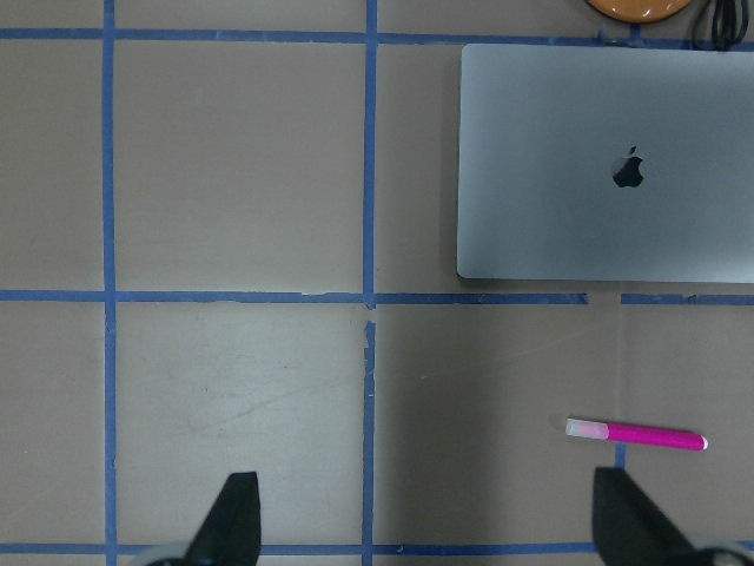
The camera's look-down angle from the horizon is 88 deg.
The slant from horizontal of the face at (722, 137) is 1 deg.
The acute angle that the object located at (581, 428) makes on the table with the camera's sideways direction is 7 deg.
